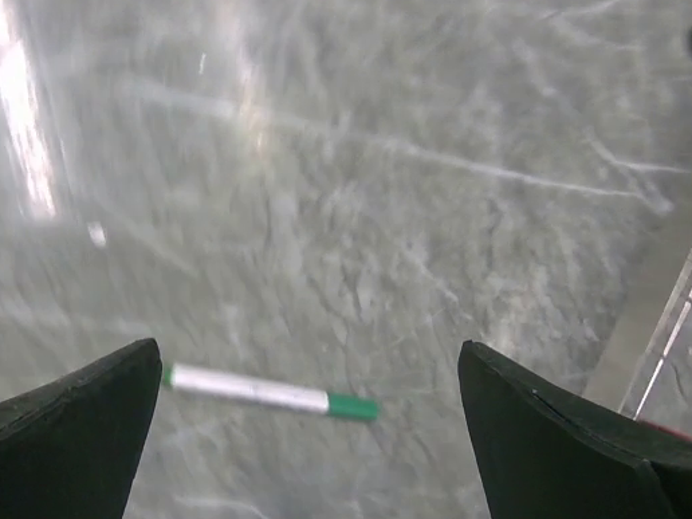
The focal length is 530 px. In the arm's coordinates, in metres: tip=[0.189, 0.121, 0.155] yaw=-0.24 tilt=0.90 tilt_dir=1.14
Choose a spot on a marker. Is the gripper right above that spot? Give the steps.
Marker: at (179, 377)
Going straight down, the gripper lands at: (257, 321)
Gap right in the picture ~ -0.043 m
Gap up in the picture ~ -0.030 m
Picture right, in the arm's axes = (cos(yaw), sin(yaw)) = (cos(-0.24), sin(-0.24)) = (0.971, -0.238)
Picture up, in the arm's axes = (-sin(yaw), cos(yaw)) = (0.238, 0.971)
Move = gap right * picture right + gap up * picture up = -0.043 * (0.971, -0.238) + (-0.030) * (0.238, 0.971) = (-0.049, -0.019) m
Target = tip + move = (0.189, 0.121) + (-0.049, -0.019) = (0.140, 0.102) m
Length of the move = sqrt((-0.049)**2 + (-0.019)**2) = 0.053 m
Lined up (within 0.02 m)? 0.053 >= 0.02, so no
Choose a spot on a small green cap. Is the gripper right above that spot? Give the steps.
Small green cap: at (346, 405)
Going straight down, the gripper lands at: (257, 321)
Gap right in the picture ~ 0.051 m
Gap up in the picture ~ -0.049 m
Picture right, in the arm's axes = (cos(yaw), sin(yaw)) = (cos(-0.24), sin(-0.24)) = (0.971, -0.238)
Picture up, in the arm's axes = (-sin(yaw), cos(yaw)) = (0.238, 0.971)
Move = gap right * picture right + gap up * picture up = 0.051 * (0.971, -0.238) + (-0.049) * (0.238, 0.971) = (0.038, -0.060) m
Target = tip + move = (0.189, 0.121) + (0.038, -0.060) = (0.227, 0.061) m
Length of the move = sqrt(0.038**2 + (-0.060)**2) = 0.071 m
Lined up (within 0.02 m)? 0.071 >= 0.02, so no
